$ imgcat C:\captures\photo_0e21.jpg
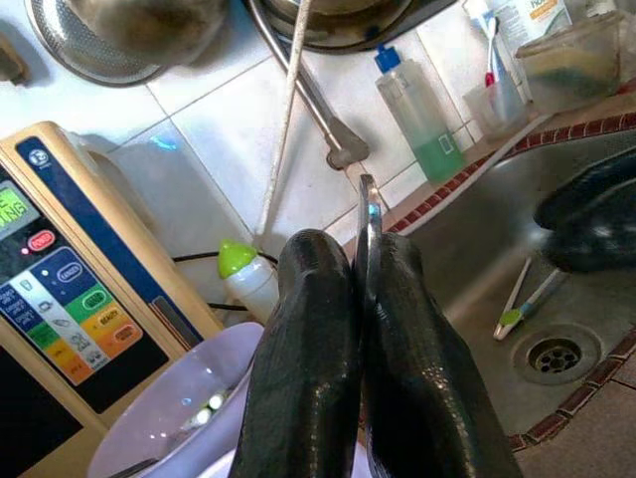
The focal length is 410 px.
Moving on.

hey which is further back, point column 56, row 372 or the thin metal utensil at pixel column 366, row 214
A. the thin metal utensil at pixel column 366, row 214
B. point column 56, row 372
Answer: B
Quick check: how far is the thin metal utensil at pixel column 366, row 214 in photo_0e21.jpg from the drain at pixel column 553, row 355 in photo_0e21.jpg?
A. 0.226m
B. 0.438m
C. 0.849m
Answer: B
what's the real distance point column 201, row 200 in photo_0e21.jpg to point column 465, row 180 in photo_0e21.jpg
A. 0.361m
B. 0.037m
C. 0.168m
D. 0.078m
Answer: A
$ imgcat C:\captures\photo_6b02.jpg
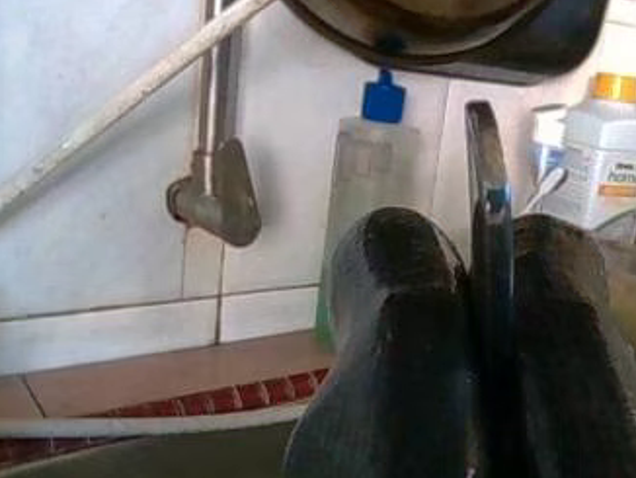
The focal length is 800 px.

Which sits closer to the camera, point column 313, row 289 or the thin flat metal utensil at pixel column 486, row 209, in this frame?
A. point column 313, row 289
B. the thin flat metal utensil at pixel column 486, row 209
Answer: B
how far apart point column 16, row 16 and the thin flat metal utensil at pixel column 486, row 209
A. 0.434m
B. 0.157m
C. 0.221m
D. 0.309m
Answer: A
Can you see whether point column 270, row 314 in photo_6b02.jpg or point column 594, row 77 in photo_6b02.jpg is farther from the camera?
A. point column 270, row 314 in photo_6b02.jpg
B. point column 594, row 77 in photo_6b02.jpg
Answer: B
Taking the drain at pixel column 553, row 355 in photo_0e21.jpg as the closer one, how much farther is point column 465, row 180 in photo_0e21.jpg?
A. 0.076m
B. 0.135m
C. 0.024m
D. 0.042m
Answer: B
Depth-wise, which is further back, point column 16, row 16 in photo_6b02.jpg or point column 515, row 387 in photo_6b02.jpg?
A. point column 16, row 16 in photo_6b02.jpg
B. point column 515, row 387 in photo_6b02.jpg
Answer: A
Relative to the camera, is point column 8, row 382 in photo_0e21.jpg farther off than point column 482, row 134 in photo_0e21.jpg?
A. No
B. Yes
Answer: A
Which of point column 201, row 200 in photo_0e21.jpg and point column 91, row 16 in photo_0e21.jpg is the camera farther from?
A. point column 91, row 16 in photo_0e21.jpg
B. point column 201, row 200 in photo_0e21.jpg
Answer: B
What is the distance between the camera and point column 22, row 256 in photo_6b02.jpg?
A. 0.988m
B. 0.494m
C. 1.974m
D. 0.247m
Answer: B
